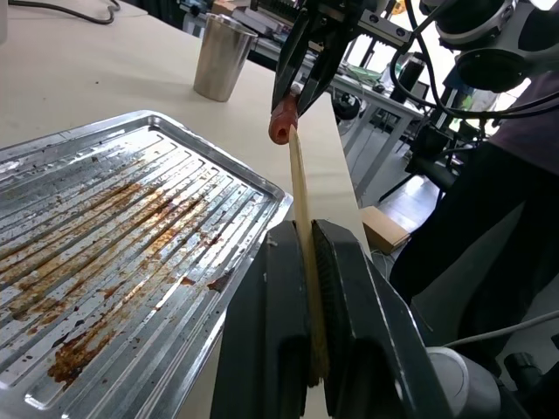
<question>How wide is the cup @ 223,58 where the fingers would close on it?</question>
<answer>Approx. 5.8 cm</answer>
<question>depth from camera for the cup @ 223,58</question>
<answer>Approx. 42.9 cm</answer>
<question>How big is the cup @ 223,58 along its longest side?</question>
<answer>Approx. 10.4 cm</answer>
